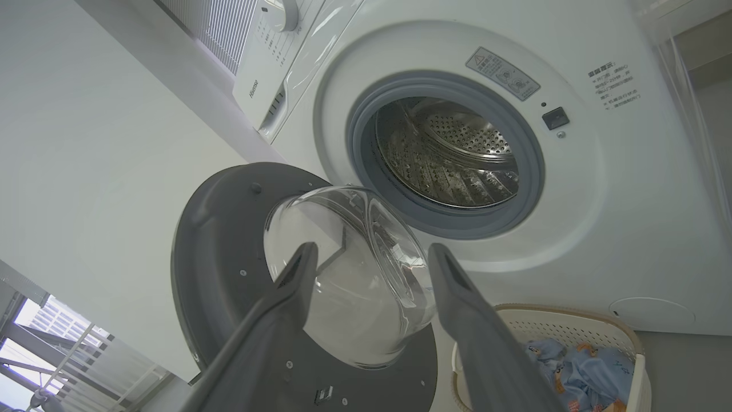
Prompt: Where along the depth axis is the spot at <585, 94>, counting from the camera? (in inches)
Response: 10.5 inches

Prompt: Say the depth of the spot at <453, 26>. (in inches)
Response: 11.6 inches

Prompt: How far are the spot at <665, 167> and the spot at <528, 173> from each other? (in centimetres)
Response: 13.6 centimetres

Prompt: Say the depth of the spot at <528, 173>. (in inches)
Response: 15.0 inches

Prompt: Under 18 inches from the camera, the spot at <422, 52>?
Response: yes

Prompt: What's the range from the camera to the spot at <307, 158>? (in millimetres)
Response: 587 millimetres

